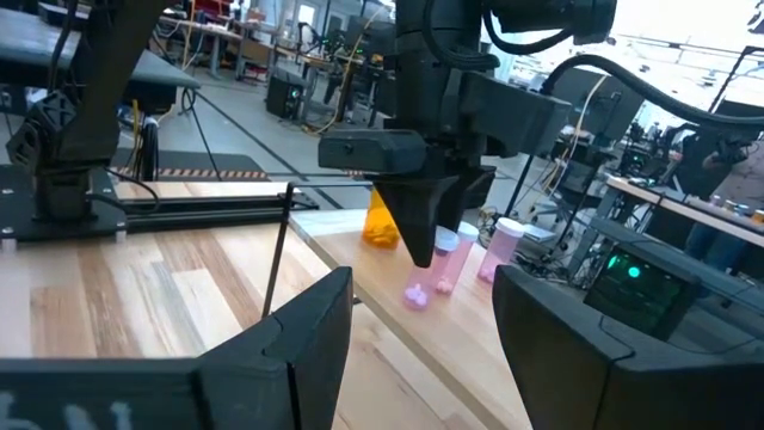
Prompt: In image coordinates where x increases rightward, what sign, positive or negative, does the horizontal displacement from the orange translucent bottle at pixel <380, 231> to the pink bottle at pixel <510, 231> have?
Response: Positive

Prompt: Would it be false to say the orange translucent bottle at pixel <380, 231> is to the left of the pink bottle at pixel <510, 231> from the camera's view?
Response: No

